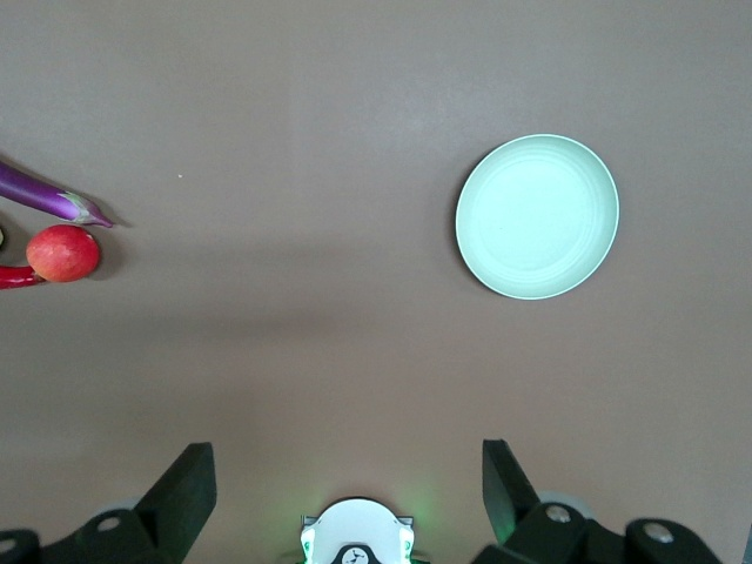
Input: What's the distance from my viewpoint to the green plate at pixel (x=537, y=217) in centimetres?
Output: About 63.6 centimeters.
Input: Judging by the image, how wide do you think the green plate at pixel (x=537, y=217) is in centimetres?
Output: About 22.4 centimeters.
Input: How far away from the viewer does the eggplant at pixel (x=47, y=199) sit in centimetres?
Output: About 58.9 centimeters.
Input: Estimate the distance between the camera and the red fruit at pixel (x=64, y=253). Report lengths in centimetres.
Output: About 58.3 centimeters.
